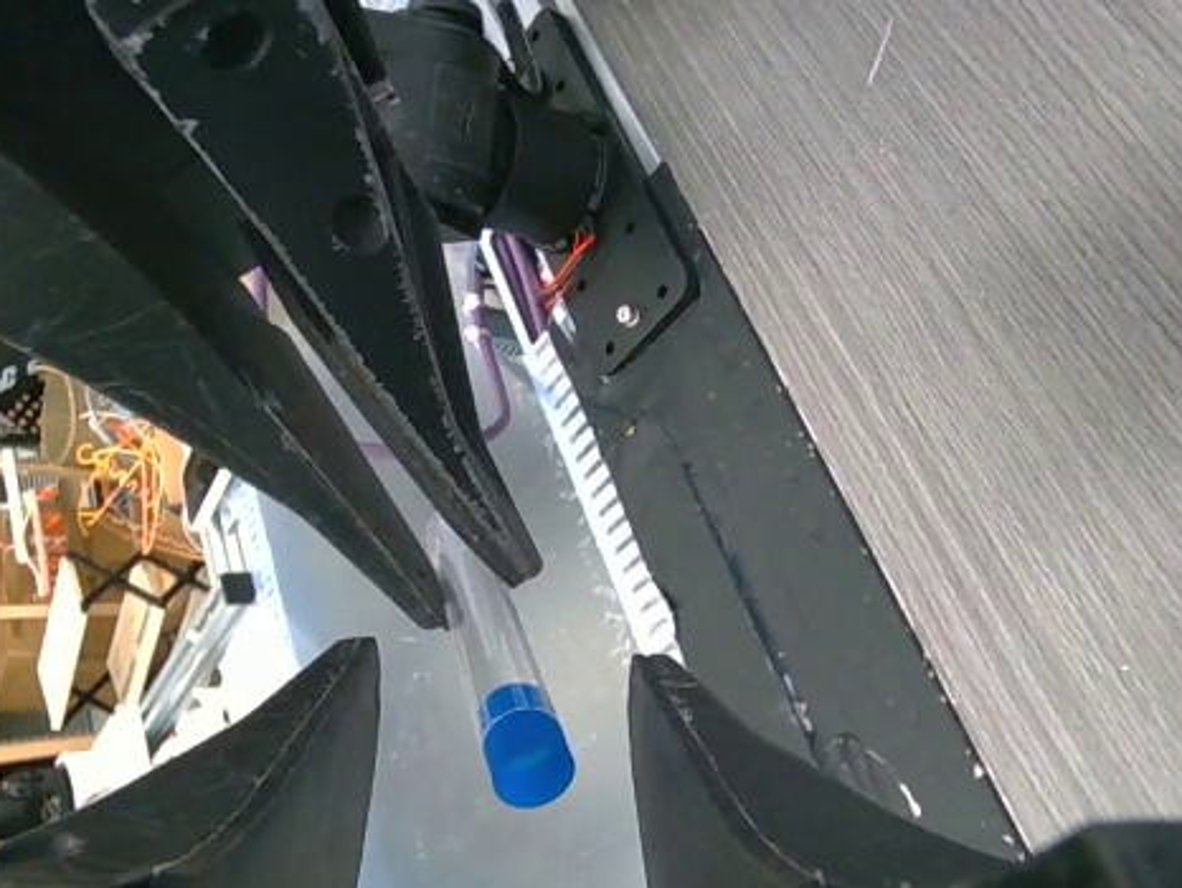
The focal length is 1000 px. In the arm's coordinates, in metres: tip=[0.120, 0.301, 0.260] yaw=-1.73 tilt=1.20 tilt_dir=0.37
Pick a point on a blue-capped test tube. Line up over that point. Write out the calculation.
Blue-capped test tube: at (523, 744)
Where the gripper would land: (529, 665)
Error right in the picture: about 0.006 m
Error up in the picture: about -0.010 m
Picture right, in the arm's axes = (cos(yaw), sin(yaw)) = (cos(-1.73), sin(-1.73)) = (-0.159, -0.987)
Picture up, in the arm's axes = (-sin(yaw), cos(yaw)) = (0.987, -0.159)
Move = error right * picture right + error up * picture up = 0.006 * (-0.159, -0.987) + (-0.010) * (0.987, -0.159) = (-0.011, -0.004) m
Goal = tip + move = (0.120, 0.301) + (-0.011, -0.004) = (0.109, 0.297) m
Length of the move = sqrt((-0.011)^2 + (-0.004)^2) = 0.012 m
Lined up already (within 0.02 m)? 0.012 < 0.02, so yes
